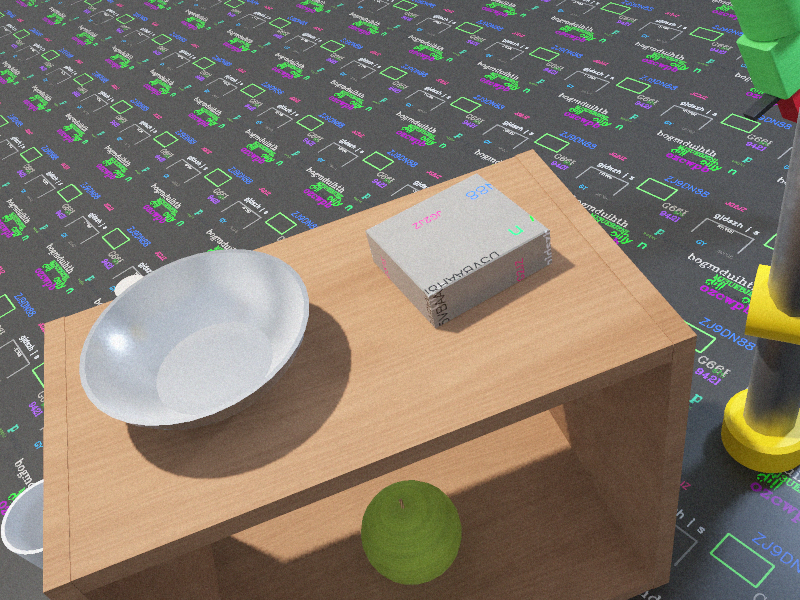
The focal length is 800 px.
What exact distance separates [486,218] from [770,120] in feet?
2.241

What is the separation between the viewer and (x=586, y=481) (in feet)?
2.207

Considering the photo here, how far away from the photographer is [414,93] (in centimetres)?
119.4

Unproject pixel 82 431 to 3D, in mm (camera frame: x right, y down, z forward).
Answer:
(-179, 74, 450)

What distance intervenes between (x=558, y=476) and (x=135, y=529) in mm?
391

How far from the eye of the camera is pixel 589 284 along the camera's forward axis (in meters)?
0.459

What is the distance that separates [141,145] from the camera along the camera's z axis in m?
1.233

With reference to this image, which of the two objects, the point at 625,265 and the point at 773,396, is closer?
the point at 625,265

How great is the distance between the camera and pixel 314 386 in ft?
1.450

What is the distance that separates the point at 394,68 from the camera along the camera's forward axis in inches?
49.55

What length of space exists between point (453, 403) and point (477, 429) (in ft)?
0.060

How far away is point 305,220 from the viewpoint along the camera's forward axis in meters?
1.022

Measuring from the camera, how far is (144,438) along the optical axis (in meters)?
0.438

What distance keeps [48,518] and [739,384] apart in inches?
23.04

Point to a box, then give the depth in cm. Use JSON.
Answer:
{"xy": [459, 248], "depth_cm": 46.0}

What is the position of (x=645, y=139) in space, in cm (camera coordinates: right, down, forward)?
(31.1, -20.3, 101.2)

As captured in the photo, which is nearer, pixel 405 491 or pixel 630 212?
pixel 405 491

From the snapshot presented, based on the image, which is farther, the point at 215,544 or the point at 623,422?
the point at 215,544
